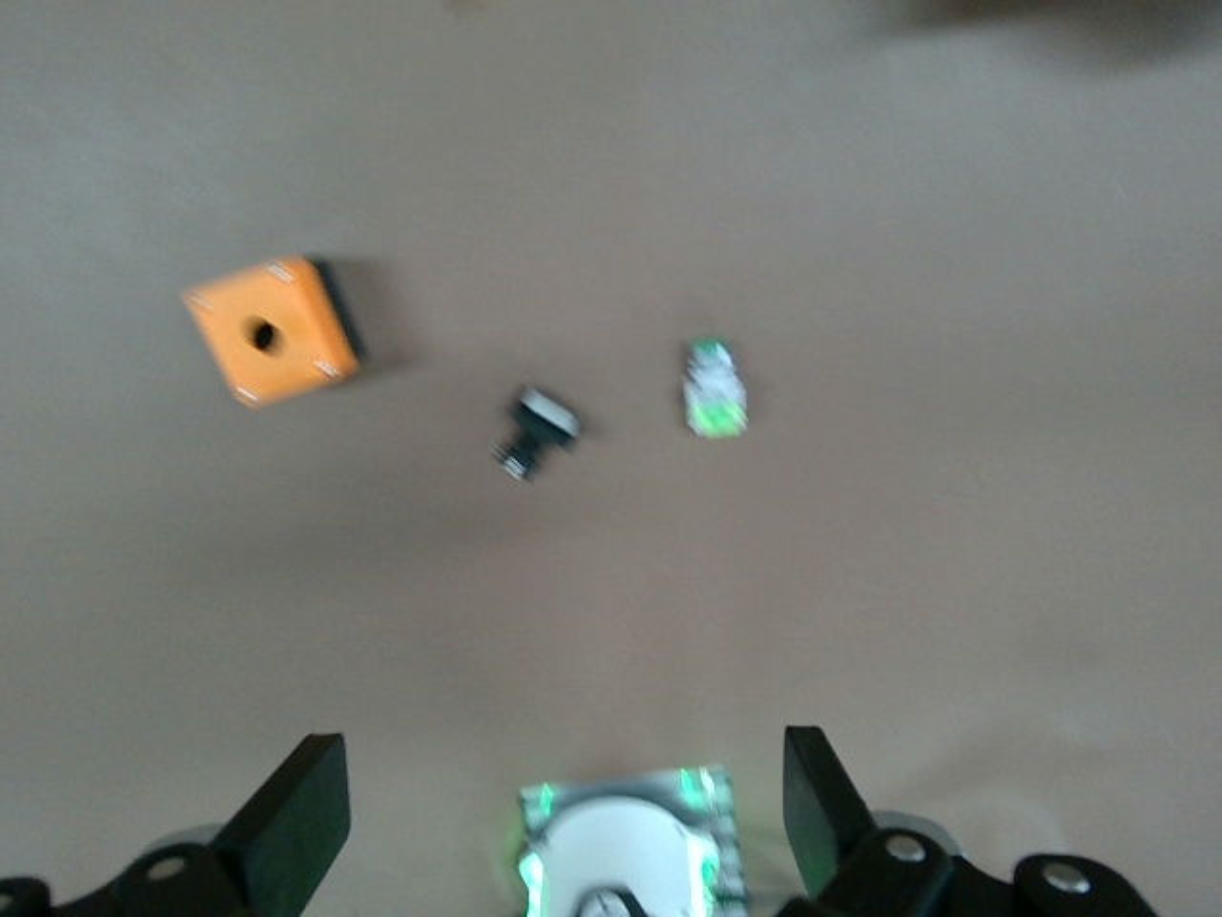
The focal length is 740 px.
From this photo, how wide is the orange block in inches? Just the number.
Answer:
3.2
What distance separates the orange block from the camera in inches? Just the number.
Answer:
18.9
